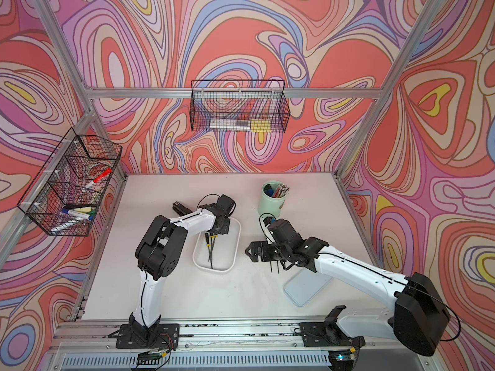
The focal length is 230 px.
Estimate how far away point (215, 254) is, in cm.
93.4
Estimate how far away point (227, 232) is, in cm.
91.0
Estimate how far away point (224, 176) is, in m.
1.232
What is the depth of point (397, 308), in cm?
41.6
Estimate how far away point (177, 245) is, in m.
0.536
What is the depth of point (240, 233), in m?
0.926
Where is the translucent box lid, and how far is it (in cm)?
(301, 288), 82.8 cm
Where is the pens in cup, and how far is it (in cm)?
(282, 189), 91.8 cm
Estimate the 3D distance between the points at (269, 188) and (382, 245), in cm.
52.2
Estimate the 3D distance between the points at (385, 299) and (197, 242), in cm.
61.7
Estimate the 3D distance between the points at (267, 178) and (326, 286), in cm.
59.2
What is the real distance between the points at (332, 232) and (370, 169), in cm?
33.2
